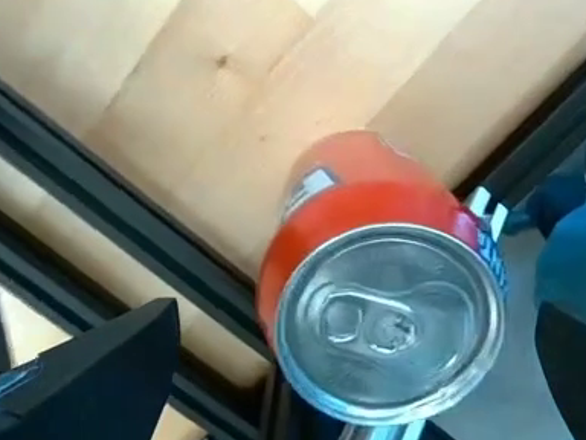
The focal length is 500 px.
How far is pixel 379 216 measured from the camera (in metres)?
0.110

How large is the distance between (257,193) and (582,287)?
35.5cm

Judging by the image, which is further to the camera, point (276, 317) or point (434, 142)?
point (434, 142)

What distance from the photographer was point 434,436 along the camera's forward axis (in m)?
0.265

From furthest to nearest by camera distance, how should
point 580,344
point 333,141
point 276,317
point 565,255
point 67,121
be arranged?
1. point 565,255
2. point 67,121
3. point 333,141
4. point 276,317
5. point 580,344

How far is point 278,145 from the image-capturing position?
226mm

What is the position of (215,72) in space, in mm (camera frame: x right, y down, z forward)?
(-33, -64, 217)

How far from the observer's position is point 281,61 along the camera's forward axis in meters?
0.214

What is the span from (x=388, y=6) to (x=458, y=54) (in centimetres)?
3.6

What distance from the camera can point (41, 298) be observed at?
23.3 cm

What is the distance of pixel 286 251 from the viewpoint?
119 mm

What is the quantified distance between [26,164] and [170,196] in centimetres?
6.2

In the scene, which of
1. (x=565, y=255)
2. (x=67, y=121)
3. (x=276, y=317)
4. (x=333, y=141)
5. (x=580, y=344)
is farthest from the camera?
(x=565, y=255)

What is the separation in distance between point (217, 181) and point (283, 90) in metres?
0.052

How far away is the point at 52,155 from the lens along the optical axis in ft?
0.700

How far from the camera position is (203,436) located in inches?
10.70

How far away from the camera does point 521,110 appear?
0.218 m

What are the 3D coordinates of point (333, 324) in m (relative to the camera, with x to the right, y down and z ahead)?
(0.009, 0.024, 0.114)

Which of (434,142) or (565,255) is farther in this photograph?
(565,255)

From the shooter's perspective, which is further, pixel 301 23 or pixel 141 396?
pixel 301 23

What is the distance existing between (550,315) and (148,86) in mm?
185

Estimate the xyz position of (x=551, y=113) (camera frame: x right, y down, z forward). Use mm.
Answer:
(113, -46, 216)

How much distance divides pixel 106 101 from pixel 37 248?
8.0 cm
